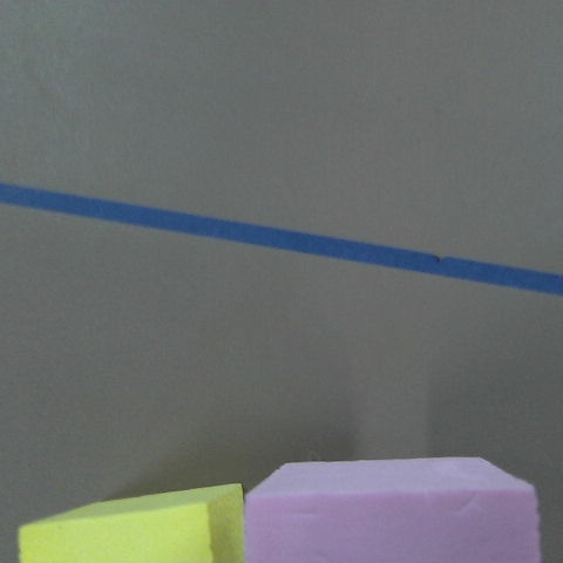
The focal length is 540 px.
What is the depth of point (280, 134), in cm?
27.5
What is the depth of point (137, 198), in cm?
26.6
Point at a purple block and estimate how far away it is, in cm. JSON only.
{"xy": [436, 509], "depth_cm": 12.7}
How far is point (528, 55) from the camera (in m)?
0.287
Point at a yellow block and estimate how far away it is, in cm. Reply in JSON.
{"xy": [181, 527], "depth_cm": 17.6}
